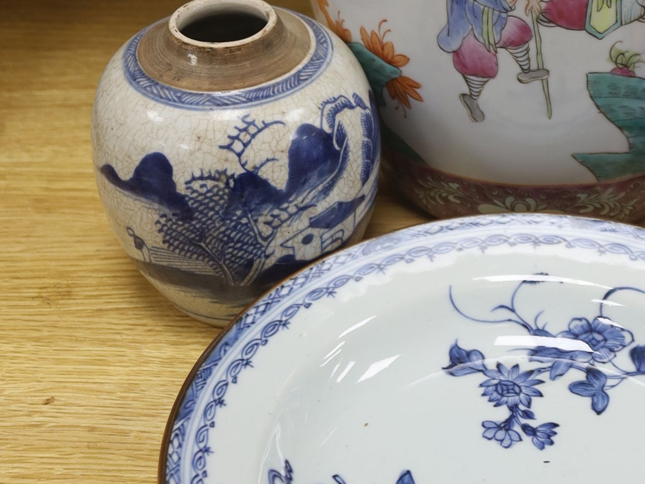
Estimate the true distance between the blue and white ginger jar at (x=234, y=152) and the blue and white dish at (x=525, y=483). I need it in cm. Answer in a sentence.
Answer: That's roughly 15.8cm.
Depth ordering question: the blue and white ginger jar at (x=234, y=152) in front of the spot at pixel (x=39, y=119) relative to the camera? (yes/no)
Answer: Yes
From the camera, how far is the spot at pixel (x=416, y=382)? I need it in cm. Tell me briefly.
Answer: 75.1cm or so.
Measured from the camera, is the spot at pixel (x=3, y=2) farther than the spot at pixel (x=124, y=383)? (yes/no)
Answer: Yes
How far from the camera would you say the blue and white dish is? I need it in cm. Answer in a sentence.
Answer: It's about 71.6cm away.
